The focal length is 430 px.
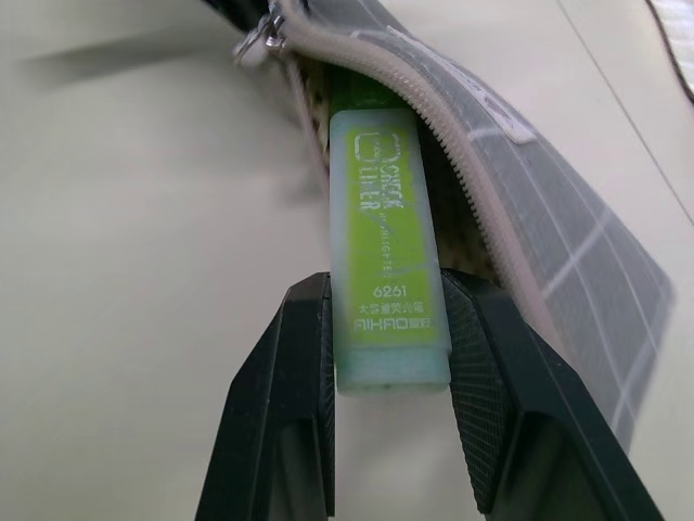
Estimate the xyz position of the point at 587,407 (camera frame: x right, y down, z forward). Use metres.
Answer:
(0.034, 0.021, 0.059)

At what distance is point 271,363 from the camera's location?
0.066 m

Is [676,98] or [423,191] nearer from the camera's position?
[423,191]

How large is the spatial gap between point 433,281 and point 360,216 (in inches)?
0.89

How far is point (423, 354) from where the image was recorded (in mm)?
81

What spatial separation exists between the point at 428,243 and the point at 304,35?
0.223 feet

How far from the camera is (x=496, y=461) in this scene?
0.063 m

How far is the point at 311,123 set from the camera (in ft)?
0.409

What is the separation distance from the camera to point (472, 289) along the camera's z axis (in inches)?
3.21

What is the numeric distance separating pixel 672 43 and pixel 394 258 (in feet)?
1.177

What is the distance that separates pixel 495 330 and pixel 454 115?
54mm

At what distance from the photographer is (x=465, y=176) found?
101mm

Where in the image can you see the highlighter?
(386, 240)

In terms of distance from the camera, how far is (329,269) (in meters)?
0.150

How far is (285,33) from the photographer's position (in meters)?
0.119

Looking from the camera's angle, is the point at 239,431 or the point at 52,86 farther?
the point at 52,86

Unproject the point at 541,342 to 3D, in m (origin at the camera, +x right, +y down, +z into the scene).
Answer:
(0.031, 0.013, 0.067)

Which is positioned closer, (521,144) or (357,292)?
(357,292)
